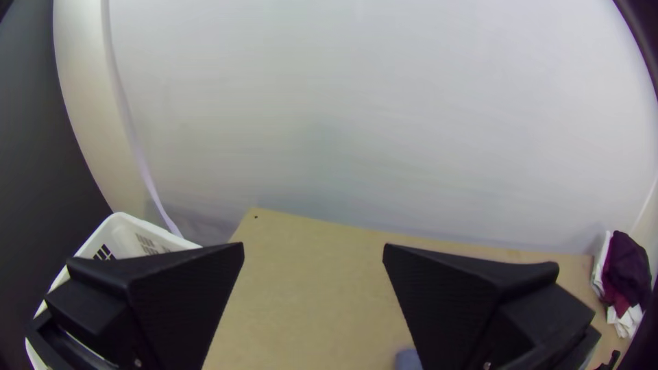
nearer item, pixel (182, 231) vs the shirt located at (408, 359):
The shirt located at (408, 359)
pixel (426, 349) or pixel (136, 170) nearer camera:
Pixel (426, 349)
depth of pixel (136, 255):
53.6 cm
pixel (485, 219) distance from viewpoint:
43.9 cm
